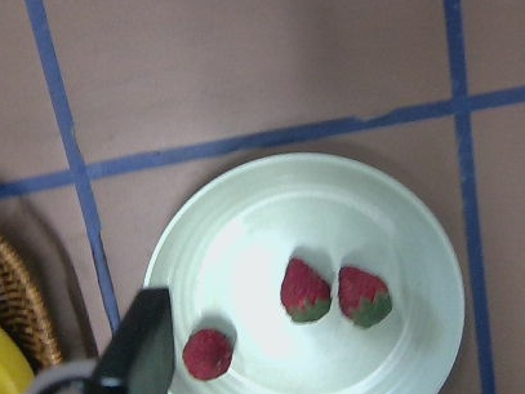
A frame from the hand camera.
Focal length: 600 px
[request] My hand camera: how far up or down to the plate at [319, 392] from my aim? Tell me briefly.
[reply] A correction of 159 millimetres down.
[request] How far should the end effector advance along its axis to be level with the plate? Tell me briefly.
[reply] 208 millimetres forward.
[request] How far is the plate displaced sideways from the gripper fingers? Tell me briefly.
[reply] 9 millimetres left, roughly.
